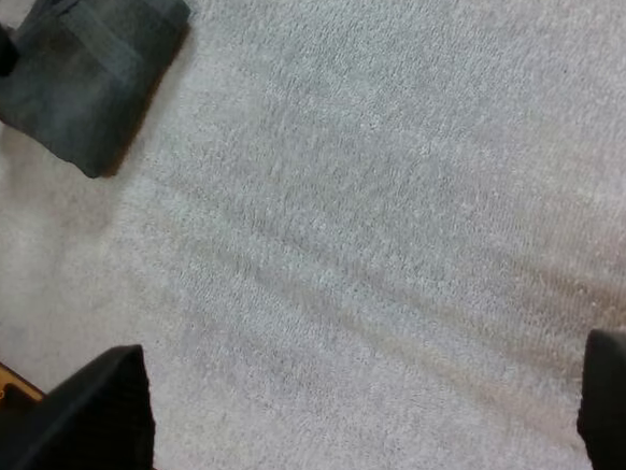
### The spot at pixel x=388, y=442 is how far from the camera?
Roughly 0.365 metres.

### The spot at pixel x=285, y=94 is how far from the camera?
Roughly 0.439 metres.

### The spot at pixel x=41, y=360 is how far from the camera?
Roughly 0.512 metres.

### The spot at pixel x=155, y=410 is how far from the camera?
Roughly 0.449 metres.

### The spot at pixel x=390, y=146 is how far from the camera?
Roughly 0.394 metres.

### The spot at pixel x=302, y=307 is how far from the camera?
Roughly 0.406 metres.

